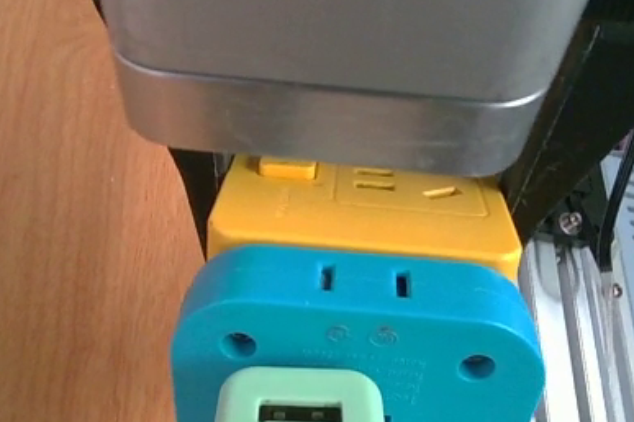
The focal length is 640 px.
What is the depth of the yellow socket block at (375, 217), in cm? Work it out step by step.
True span ≈ 5.8 cm
Edges: (215, 205), (515, 229)
Span in pixels = √((515 − 215)² + (229 − 205)²) = 301 px
Depth = focal length × true span / span in pixels = 640 × 5.8 / 301 = 12.3 cm
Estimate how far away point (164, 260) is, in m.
0.318
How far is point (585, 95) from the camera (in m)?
0.114
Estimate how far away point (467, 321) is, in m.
0.102
